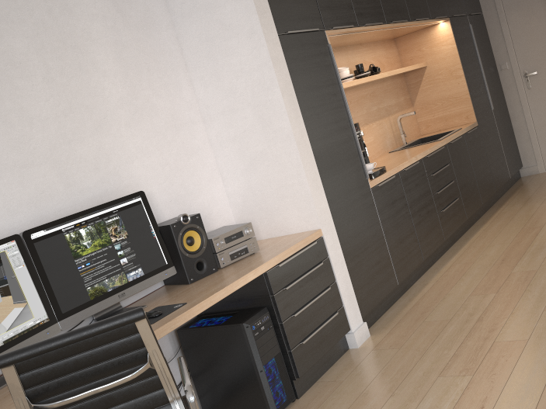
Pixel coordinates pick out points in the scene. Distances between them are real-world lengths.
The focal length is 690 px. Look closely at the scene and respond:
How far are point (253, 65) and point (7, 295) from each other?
190cm

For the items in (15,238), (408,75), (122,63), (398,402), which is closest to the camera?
(15,238)

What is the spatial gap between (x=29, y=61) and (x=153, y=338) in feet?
5.69

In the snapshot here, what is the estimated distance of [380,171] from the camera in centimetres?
481

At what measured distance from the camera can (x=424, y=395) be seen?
3.22 metres

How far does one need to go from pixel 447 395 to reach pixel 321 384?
789 mm

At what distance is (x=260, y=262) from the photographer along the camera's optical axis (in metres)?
3.57

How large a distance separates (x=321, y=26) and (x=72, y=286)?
7.78 ft

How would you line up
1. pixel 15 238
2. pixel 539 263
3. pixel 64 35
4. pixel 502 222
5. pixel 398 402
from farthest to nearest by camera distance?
1. pixel 502 222
2. pixel 539 263
3. pixel 64 35
4. pixel 398 402
5. pixel 15 238

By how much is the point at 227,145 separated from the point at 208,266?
0.90 metres

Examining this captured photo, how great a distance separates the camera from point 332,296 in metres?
3.98

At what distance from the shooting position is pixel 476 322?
3.91m

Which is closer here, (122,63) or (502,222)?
(122,63)

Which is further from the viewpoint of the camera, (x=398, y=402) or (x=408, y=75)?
(x=408, y=75)

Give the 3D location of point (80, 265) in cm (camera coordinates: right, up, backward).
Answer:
(-88, -28, -316)

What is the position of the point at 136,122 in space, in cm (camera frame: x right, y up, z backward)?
(-75, 45, -380)

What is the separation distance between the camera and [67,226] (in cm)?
316

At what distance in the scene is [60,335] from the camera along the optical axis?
2.11 meters

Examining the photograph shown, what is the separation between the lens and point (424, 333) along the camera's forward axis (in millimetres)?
3992

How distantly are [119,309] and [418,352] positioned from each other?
5.26ft

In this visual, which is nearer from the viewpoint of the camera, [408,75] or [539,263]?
[539,263]

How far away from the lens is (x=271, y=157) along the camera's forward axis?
407 cm

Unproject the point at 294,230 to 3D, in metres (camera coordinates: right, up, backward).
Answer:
(0.13, -0.15, -4.12)
